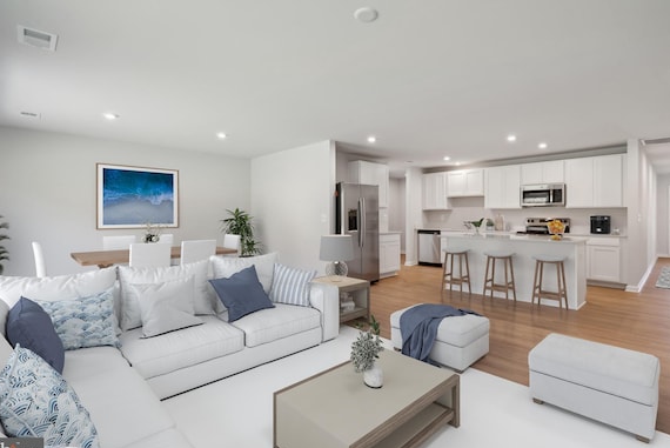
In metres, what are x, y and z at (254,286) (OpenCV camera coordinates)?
(-0.74, 0.57, 3.22)

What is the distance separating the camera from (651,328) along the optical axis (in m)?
3.88

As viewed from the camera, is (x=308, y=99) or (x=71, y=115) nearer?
(x=308, y=99)

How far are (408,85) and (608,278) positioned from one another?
5438mm

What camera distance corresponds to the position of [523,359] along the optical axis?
3.09 meters

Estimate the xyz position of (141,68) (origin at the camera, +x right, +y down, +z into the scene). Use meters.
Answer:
(-1.64, -1.32, 2.89)

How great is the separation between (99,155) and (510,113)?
20.2ft

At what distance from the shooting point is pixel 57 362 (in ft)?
6.19

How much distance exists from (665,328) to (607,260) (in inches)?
97.3

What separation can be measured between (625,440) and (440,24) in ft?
9.09

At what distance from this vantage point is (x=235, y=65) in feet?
9.26

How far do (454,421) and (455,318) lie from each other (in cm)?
108

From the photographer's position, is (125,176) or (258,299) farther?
(125,176)

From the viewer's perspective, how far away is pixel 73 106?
3920mm

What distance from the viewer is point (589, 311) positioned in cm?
461

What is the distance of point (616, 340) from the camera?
3535 millimetres

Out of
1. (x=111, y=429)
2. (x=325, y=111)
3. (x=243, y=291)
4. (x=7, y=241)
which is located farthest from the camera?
(x=7, y=241)

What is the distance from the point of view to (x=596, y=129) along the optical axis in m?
4.85

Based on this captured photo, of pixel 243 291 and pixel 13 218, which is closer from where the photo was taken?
pixel 243 291

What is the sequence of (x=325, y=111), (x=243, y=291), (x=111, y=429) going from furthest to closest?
(x=325, y=111) > (x=243, y=291) > (x=111, y=429)

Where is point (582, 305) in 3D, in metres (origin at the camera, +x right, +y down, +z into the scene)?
(3.52, 1.14, 4.88)

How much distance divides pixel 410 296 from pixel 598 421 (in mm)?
3275

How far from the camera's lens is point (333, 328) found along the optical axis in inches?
138
